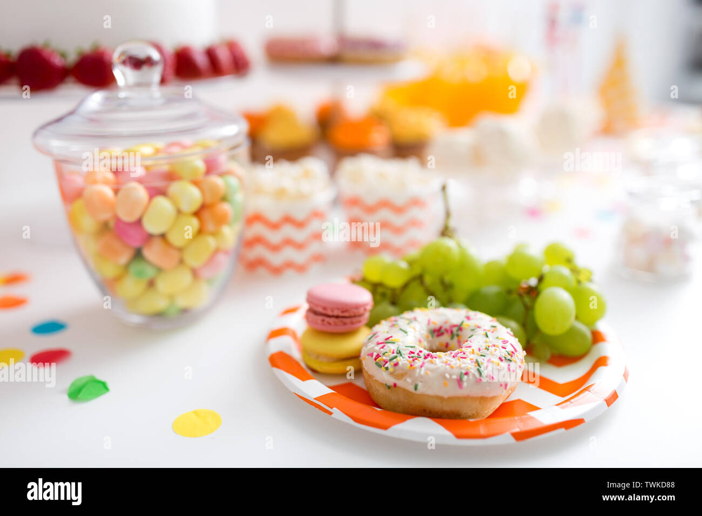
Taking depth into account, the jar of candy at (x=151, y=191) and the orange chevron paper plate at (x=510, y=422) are 0.24 meters apart.
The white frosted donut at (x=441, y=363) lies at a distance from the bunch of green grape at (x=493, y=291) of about 0.10 meters.
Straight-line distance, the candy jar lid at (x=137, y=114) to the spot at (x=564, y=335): 0.28 meters.
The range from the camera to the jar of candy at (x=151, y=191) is 0.53 meters.
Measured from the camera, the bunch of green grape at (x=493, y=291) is 0.54 meters away.
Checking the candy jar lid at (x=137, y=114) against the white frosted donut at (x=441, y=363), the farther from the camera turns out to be the candy jar lid.
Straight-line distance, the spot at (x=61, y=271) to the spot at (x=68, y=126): 0.17 meters.
